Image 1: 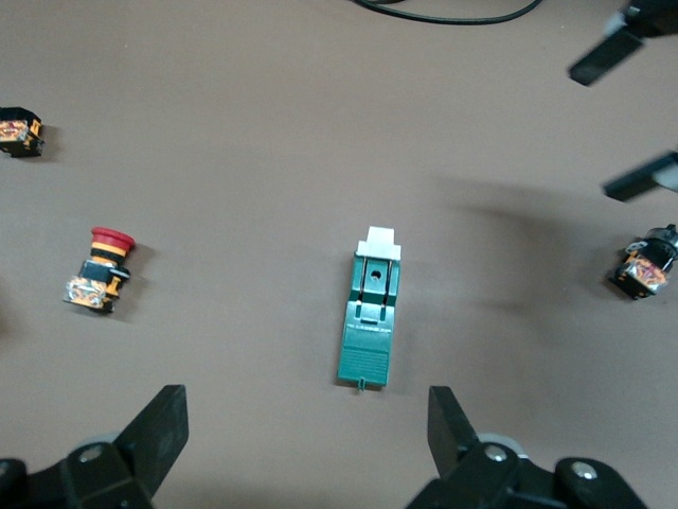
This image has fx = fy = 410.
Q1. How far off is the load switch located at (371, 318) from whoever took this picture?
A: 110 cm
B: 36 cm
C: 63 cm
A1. B

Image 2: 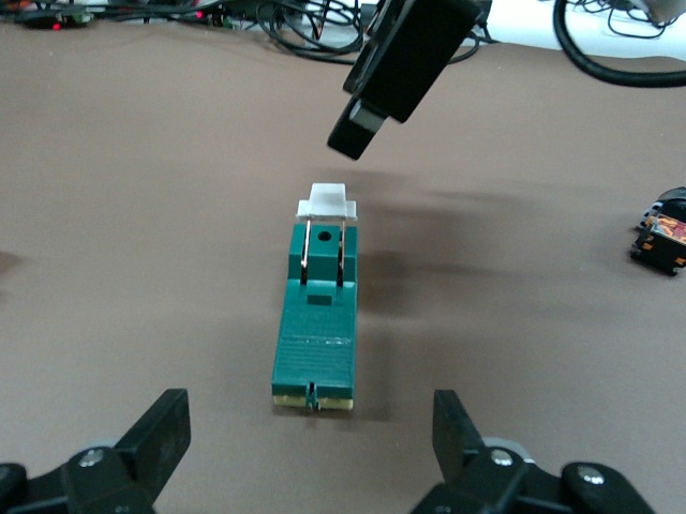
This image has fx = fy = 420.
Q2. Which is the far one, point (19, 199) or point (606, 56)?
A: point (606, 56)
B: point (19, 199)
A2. A

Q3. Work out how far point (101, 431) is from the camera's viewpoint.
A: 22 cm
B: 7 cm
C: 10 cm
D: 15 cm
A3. A

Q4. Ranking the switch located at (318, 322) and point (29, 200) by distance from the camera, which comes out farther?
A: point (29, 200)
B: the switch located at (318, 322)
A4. A

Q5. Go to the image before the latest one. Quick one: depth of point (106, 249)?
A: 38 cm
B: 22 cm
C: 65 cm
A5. A

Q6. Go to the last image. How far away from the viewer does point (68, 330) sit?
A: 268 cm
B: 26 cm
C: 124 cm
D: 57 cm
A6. B

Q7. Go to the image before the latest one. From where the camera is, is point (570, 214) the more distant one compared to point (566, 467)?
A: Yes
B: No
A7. A

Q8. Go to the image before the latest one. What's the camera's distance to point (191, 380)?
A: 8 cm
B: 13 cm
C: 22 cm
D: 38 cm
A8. D

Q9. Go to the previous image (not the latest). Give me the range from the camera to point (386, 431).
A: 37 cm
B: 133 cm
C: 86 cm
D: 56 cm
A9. A

